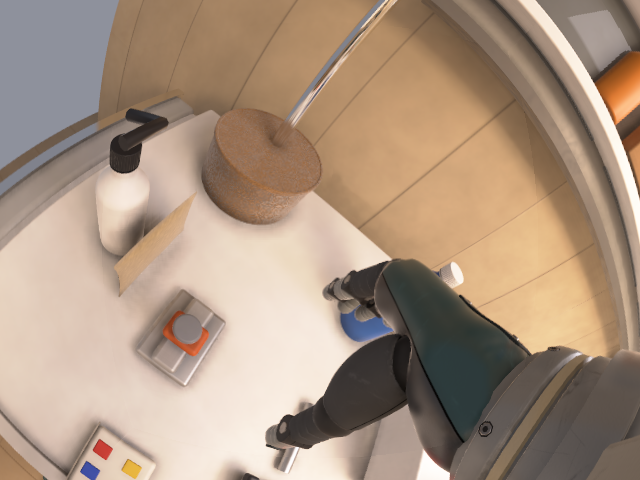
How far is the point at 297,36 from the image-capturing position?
61.7 centimetres

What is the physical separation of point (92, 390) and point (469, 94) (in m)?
0.976

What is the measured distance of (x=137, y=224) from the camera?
35.6 centimetres

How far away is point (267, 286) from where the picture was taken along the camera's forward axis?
54.6cm

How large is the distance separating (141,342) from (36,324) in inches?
7.35

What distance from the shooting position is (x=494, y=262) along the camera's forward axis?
847 mm

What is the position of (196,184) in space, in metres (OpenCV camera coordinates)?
(-0.273, -0.123, 0.564)

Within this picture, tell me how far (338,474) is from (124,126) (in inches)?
35.91

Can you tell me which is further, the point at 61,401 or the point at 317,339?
the point at 317,339

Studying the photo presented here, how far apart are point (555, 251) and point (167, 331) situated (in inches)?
43.68

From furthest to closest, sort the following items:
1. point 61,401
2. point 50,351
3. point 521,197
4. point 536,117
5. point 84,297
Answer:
point 521,197 > point 536,117 > point 84,297 > point 50,351 > point 61,401

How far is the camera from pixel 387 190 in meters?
0.835

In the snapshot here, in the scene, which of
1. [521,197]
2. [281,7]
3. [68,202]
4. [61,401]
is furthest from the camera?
[521,197]

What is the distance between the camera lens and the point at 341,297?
193 mm

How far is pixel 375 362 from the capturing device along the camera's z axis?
90mm

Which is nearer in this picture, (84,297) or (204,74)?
(84,297)

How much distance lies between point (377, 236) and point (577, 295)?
0.904 meters

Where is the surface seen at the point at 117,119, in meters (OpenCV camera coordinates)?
(-0.503, -0.299, 0.516)

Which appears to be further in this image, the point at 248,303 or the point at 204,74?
the point at 204,74

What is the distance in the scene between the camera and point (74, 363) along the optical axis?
26.6 cm

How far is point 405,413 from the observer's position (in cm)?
46.1

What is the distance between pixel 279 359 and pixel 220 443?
19.2 cm

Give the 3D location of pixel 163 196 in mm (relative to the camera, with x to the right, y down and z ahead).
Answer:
(-319, -89, 501)
